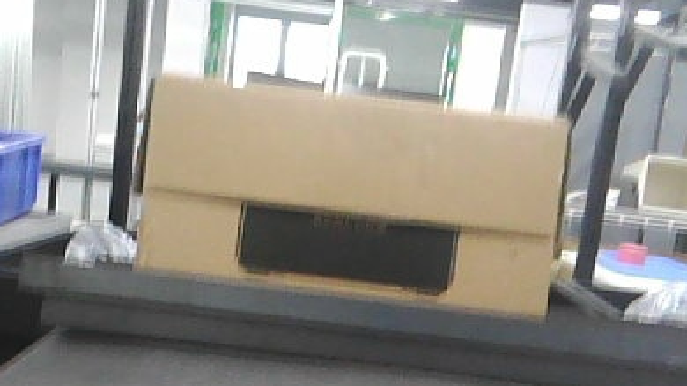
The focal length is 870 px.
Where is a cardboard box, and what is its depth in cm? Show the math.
Pixel: (298, 189)
Edges: (147, 170), (555, 220)
Span in pixels = √((555 − 147)² + (220 − 170)²) = 411 px
Real span ≈ 42.4 cm
Distance from the camera = focal length × real span ÷ span in pixels = 870 × 42.4 ÷ 411 = 89.8 cm
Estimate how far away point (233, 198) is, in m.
0.897
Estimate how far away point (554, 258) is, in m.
0.947
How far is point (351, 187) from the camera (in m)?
0.897
